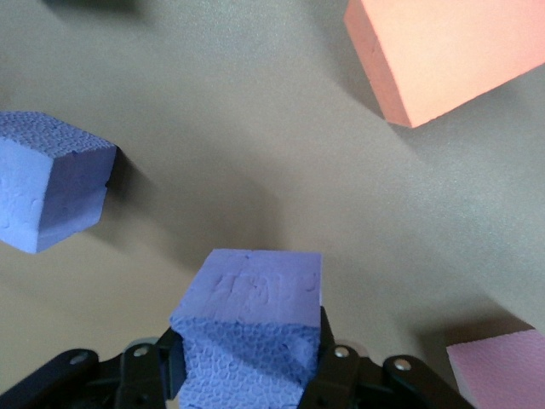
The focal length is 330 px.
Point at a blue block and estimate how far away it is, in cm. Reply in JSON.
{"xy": [55, 165], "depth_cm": 16.7}
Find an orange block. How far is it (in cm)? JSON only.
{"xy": [432, 54], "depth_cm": 12.9}
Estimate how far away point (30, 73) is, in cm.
21.1
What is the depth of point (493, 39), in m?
0.125
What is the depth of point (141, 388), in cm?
8.8
